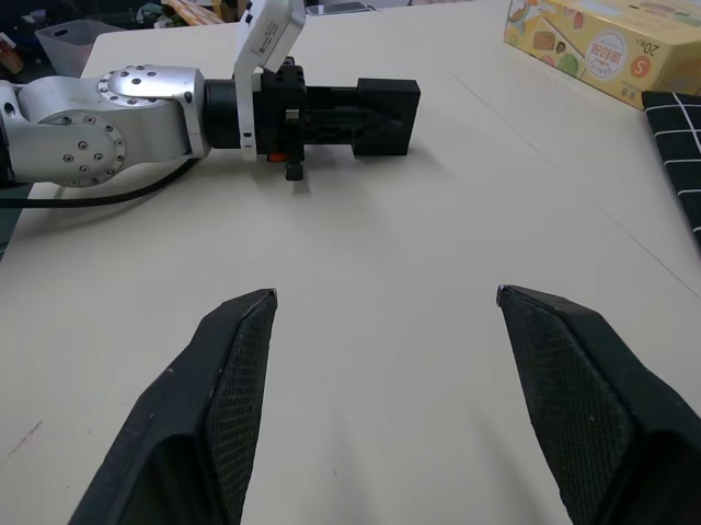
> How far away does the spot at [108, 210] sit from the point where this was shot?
About 289 mm.
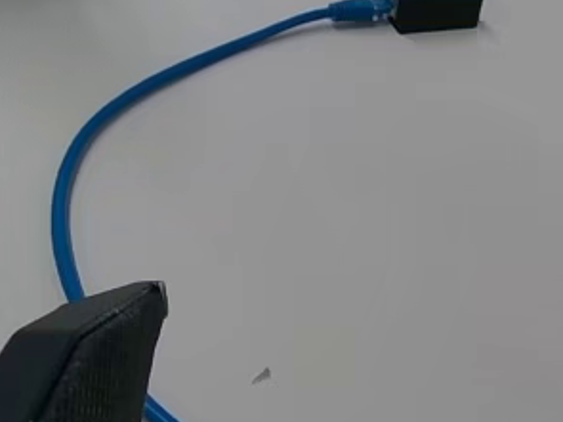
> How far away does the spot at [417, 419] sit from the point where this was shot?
About 202 mm.
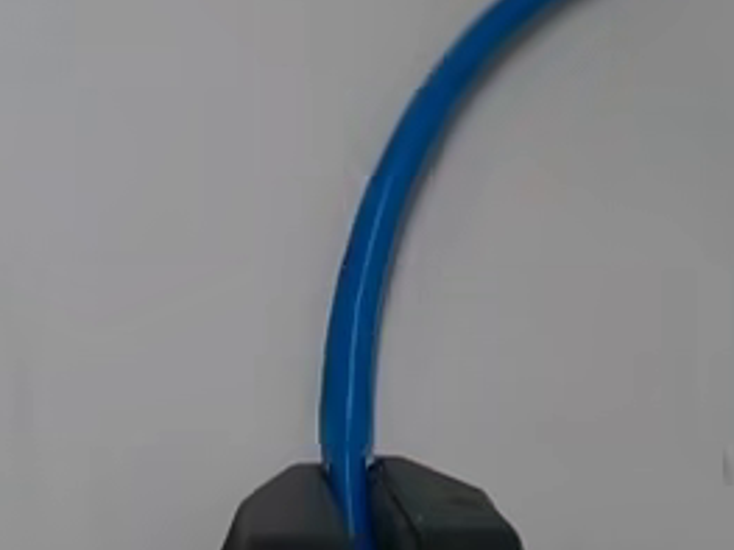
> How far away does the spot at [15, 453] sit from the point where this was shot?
About 105 mm.
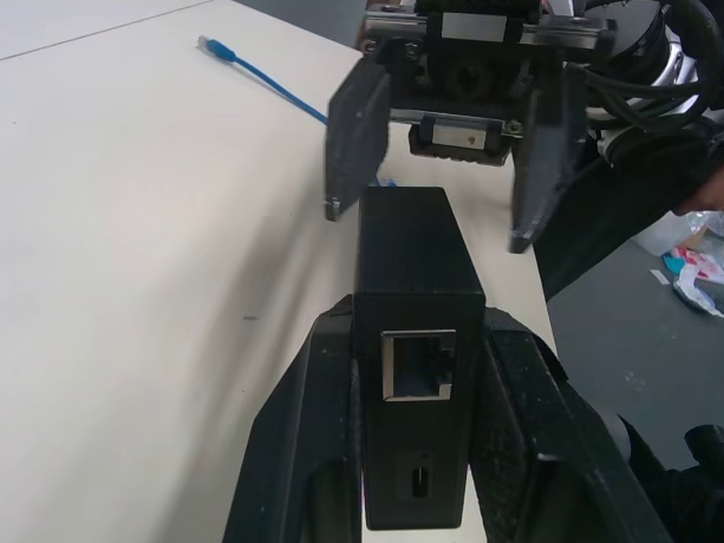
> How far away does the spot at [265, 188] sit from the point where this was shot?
About 307 mm.
